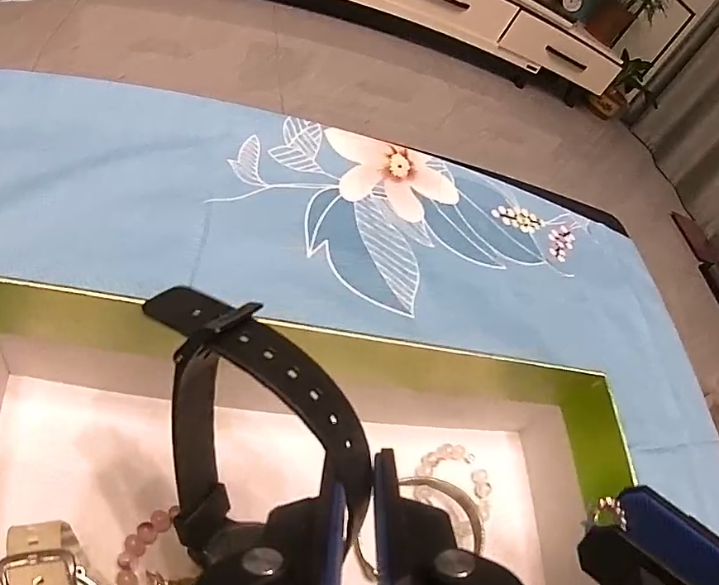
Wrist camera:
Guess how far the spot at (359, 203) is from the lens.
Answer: 34.5cm
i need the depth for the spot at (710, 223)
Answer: 197.3cm
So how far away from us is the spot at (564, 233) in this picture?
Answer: 44.6cm
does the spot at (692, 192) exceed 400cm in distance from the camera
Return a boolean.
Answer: false
